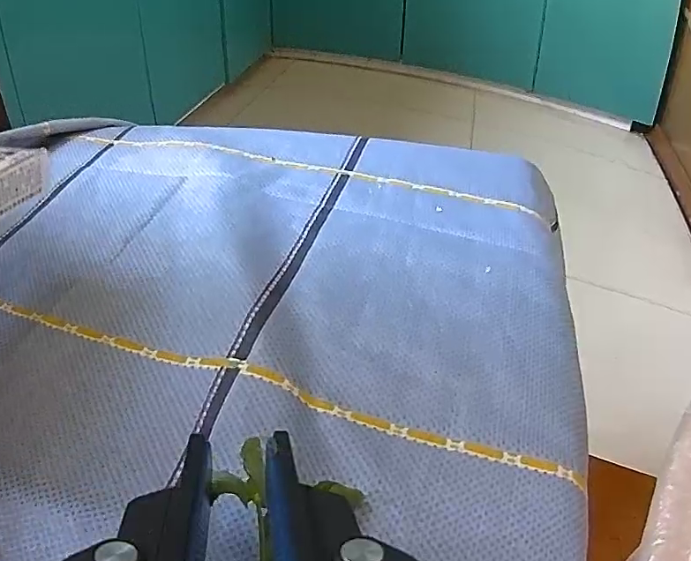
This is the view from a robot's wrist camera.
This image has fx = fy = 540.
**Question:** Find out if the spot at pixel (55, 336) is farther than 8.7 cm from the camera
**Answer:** yes

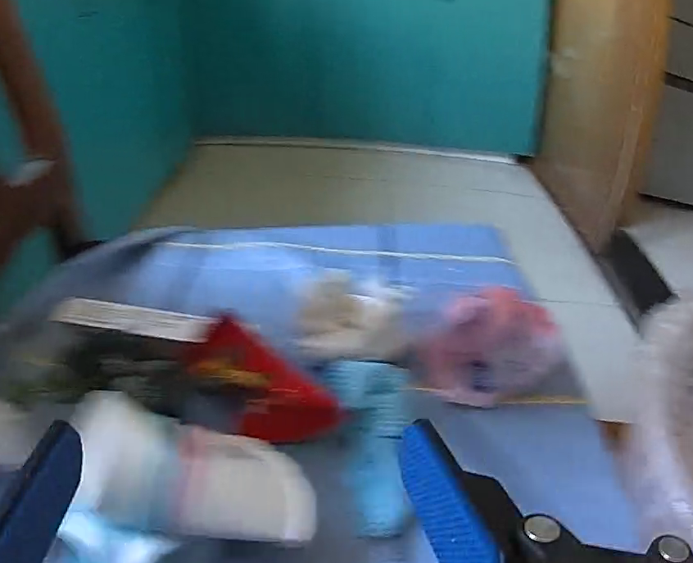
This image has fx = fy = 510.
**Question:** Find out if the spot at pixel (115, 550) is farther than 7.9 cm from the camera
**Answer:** yes

